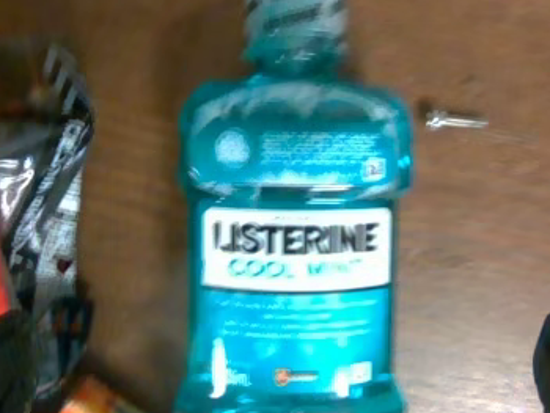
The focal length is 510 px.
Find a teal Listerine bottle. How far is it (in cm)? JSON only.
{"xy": [296, 160], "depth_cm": 15.0}
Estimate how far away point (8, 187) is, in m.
0.16
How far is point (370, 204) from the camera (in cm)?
15.8
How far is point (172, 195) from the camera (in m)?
0.19
